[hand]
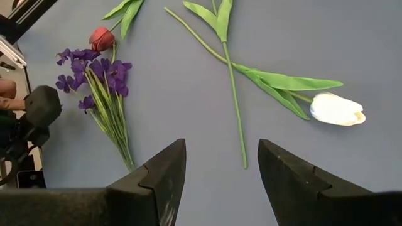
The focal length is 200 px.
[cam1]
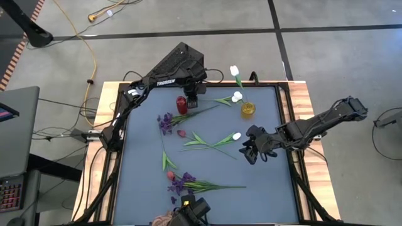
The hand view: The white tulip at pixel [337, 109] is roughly 26 mm across.
